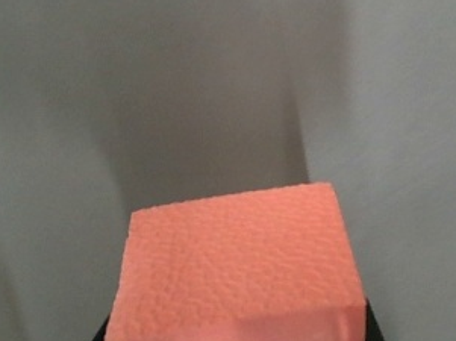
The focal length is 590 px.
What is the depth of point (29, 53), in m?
0.199
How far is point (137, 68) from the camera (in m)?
0.201
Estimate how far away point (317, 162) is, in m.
0.211
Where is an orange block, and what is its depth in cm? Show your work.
Pixel: (235, 337)
Endpoints: (108, 332), (362, 332)
Apparent size = 362 − 108 = 254 px
Actual size ≈ 5.3 cm
Distance = focal length × actual size / apparent size = 590 × 5.3 / 254 = 12.3 cm
